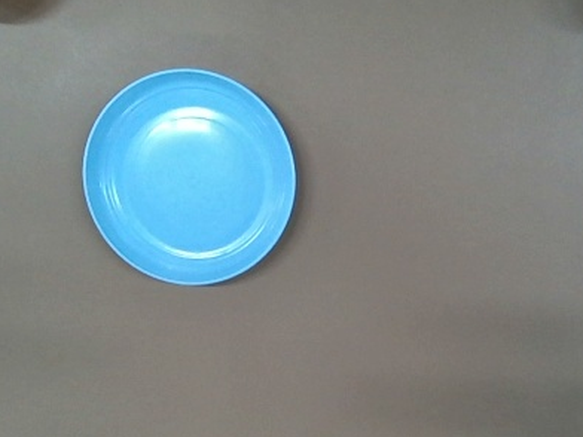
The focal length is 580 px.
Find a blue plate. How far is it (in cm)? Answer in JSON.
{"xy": [188, 156], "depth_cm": 54.7}
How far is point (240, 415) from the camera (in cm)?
60.3
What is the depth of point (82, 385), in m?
0.602
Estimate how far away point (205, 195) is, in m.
0.553
